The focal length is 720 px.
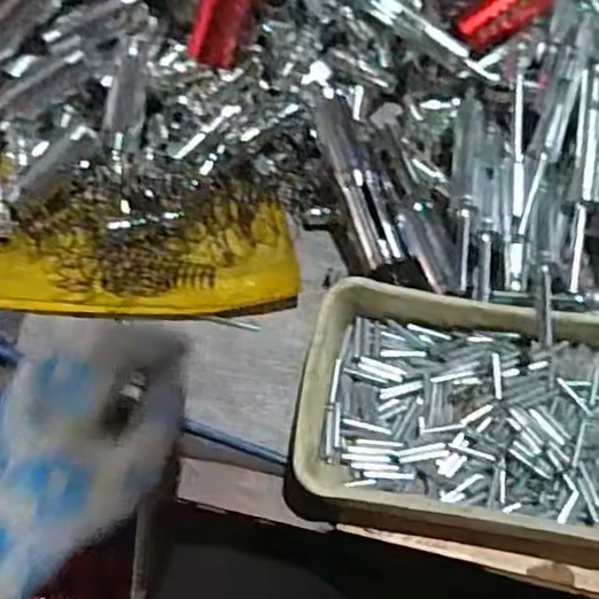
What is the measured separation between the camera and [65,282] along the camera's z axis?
474mm

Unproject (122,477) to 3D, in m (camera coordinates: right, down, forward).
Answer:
(-0.081, 0.082, 0.319)

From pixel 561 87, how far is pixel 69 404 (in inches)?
14.46

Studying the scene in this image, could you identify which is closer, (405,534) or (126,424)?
(126,424)

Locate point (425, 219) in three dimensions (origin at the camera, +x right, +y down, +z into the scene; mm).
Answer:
(79, -48, 471)

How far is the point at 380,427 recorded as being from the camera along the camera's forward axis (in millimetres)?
430

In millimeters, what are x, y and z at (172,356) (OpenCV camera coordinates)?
(-62, 29, 351)

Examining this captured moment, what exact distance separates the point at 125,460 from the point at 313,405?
4.79 inches

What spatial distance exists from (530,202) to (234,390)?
0.727 ft

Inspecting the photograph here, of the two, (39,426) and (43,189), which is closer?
(39,426)

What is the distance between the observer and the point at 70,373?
12.63 inches

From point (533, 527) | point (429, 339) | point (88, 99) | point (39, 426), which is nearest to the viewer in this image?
point (39, 426)

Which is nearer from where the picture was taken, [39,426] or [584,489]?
[39,426]

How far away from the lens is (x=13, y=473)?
309 mm

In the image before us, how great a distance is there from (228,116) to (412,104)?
134mm

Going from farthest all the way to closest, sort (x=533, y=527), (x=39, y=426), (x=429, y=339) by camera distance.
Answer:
(x=429, y=339)
(x=533, y=527)
(x=39, y=426)

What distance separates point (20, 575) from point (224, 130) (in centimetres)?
31.4

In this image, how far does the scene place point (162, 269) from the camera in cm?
48.4

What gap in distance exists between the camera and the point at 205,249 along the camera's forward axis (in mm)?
496

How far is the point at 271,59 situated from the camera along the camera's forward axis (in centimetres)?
50.9

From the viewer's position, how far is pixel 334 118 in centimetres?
49.0

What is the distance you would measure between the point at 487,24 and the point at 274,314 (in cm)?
23.7

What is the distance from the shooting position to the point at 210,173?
0.507 meters
